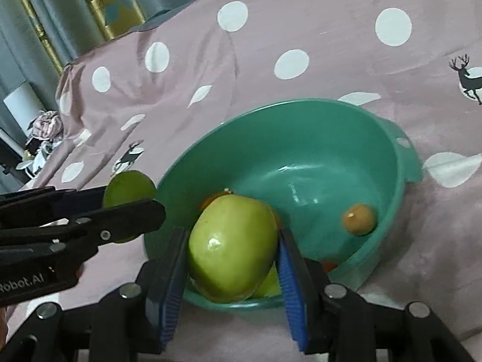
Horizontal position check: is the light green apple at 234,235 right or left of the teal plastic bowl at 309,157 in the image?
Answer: left
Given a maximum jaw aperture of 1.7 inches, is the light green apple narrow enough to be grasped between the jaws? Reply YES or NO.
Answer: YES
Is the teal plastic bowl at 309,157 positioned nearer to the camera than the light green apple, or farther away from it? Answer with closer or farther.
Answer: farther
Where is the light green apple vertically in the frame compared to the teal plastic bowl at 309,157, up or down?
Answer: down
